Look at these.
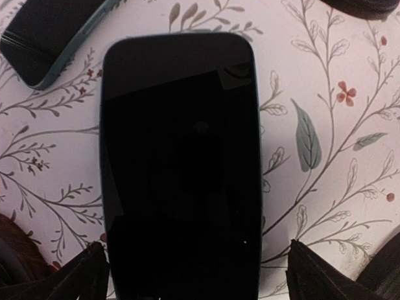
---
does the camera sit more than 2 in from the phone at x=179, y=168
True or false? True.
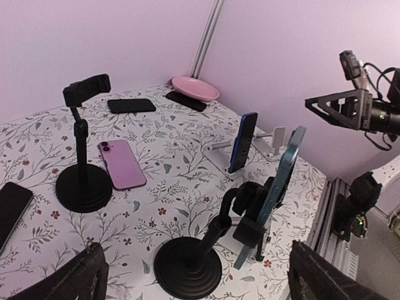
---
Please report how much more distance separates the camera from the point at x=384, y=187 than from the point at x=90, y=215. 3.4 in.
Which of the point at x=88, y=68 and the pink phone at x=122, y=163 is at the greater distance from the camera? The point at x=88, y=68.
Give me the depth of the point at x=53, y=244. 10.8 in.
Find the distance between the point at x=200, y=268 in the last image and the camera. 12.6 in.
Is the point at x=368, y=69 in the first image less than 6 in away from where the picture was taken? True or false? True.
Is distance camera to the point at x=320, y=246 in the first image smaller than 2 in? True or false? False.
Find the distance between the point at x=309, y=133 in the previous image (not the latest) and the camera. 3.9 in.
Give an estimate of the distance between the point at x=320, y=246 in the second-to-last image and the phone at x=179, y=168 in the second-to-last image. 3.4 in.
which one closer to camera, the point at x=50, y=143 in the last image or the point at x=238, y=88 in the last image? The point at x=50, y=143 in the last image.
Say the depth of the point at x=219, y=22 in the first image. 3.9 in.
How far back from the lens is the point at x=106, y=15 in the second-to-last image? 3.9 in.
